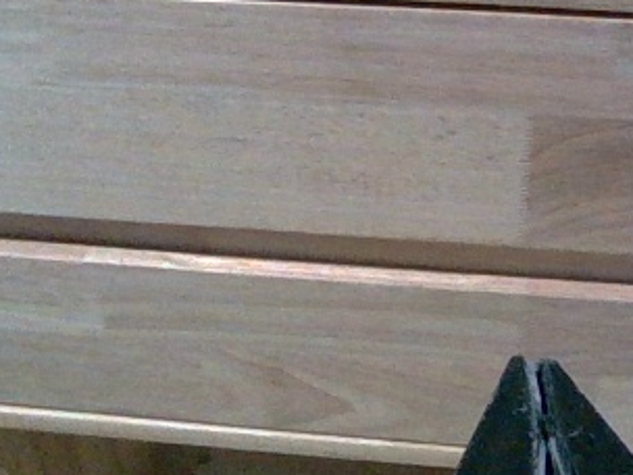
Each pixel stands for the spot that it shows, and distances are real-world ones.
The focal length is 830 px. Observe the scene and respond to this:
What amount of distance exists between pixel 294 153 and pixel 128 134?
0.090 meters

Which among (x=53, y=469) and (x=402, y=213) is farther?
(x=53, y=469)

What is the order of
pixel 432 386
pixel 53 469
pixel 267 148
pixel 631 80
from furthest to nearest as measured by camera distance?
1. pixel 53 469
2. pixel 432 386
3. pixel 267 148
4. pixel 631 80

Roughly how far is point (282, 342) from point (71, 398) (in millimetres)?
167

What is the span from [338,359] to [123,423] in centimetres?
17.1

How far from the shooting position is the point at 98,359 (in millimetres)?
570

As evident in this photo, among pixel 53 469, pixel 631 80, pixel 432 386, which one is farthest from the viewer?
pixel 53 469

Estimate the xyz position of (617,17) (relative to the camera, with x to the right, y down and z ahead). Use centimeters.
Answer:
(13.8, -10.2, 36.5)

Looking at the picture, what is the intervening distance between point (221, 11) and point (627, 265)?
10.00 inches

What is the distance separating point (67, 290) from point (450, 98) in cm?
27.4

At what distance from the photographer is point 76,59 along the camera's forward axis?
0.444m

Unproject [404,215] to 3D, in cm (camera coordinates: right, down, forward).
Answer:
(4.9, -1.2, 45.2)

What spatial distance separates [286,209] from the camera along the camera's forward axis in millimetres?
469

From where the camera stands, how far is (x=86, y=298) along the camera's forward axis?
541mm

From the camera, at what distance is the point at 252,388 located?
555 millimetres

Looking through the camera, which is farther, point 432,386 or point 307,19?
point 432,386

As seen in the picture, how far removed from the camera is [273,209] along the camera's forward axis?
1.545 ft

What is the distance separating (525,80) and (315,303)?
188mm

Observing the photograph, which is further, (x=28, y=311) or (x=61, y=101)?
(x=28, y=311)

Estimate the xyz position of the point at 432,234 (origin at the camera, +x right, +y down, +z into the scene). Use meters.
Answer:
(0.064, -0.002, 0.455)

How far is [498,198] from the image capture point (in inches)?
17.00

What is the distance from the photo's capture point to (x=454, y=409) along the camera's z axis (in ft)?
1.729

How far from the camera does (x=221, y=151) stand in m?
0.455
